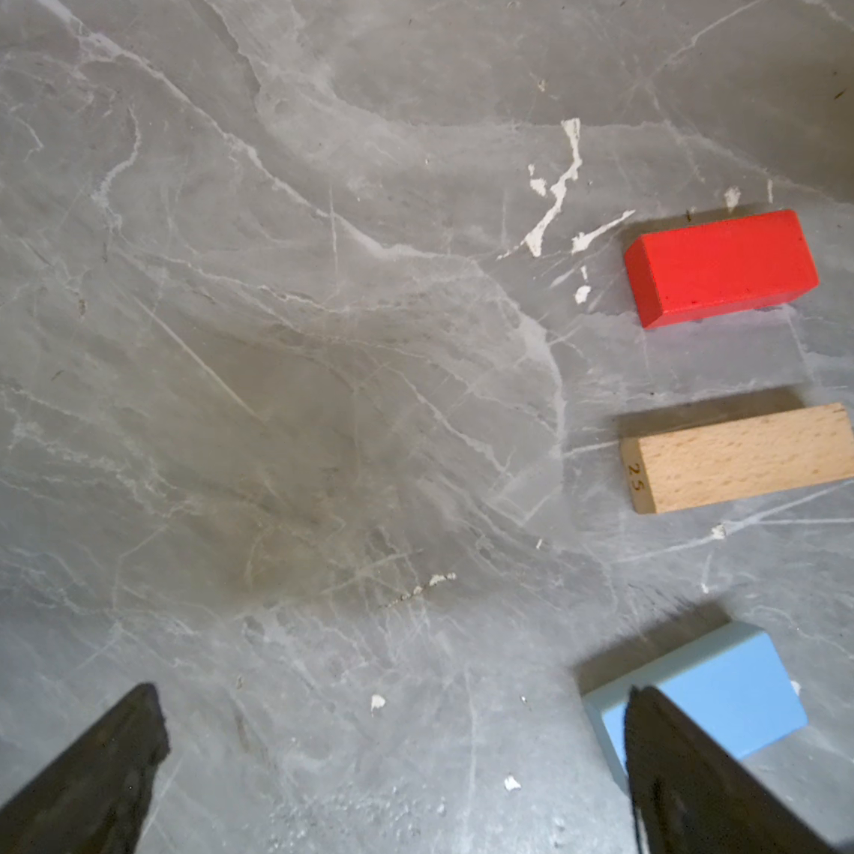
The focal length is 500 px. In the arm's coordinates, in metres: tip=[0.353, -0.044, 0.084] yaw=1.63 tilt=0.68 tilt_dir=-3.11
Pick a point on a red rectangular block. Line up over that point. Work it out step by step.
Red rectangular block: pixel (735, 264)
Spot straight below the gripper: (380, 644)
Gap right in the picture ≈ 0.127 m
Gap up in the picture ≈ 0.122 m
Picture right, in the arm's axes = (cos(yaw), sin(yaw)) = (cos(1.63), sin(1.63)) = (-0.059, 0.998)
Picture up, in the arm's axes = (-sin(yaw), cos(yaw)) = (-0.998, -0.059)
Move = gap right × picture right + gap up × picture up = 0.127 × (-0.059, 0.998) + 0.122 × (-0.998, -0.059) = (-0.129, 0.120) m
New position = tip + move = (0.353, -0.044) + (-0.129, 0.120) = (0.224, 0.076) m
Length of the move = √((-0.129)² + 0.120²) = 0.176 m
Lined up already (within 0.02 m)? 0.176 ≥ 0.02, so no
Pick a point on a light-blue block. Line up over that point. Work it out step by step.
Light-blue block: pixel (725, 676)
Spot straight below the gripper: (380, 644)
Gap right in the picture ≈ 0.106 m
Gap up in the picture ≈ -0.008 m
Picture right, in the arm's axes = (cos(yaw), sin(yaw)) = (cos(1.63), sin(1.63)) = (-0.059, 0.998)
Picture up, in the arm's axes = (-sin(yaw), cos(yaw)) = (-0.998, -0.059)
Move = gap right × picture right + gap up × picture up = 0.106 × (-0.059, 0.998) + (-0.008) × (-0.998, -0.059) = (0.002, 0.106) m
New position = tip + move = (0.353, -0.044) + (0.002, 0.106) = (0.355, 0.062) m
Length of the move = √(0.002² + 0.106²) = 0.106 m
Lined up already (within 0.02 m)? 0.106 ≥ 0.02, so no
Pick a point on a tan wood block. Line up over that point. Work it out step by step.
Tan wood block: pixel (745, 457)
Spot straight below the gripper: (380, 644)
Gap right in the picture ≈ 0.122 m
Gap up in the picture ≈ 0.056 m
Picture right, in the arm's axes = (cos(yaw), sin(yaw)) = (cos(1.63), sin(1.63)) = (-0.059, 0.998)
Picture up, in the arm's axes = (-sin(yaw), cos(yaw)) = (-0.998, -0.059)
Move = gap right × picture right + gap up × picture up = 0.122 × (-0.059, 0.998) + 0.056 × (-0.998, -0.059) = (-0.063, 0.118) m
New position = tip + move = (0.353, -0.044) + (-0.063, 0.118) = (0.290, 0.074) m
Length of the move = √((-0.063)² + 0.118²) = 0.134 m
Lined up already (within 0.02 m)? 0.134 ≥ 0.02, so no
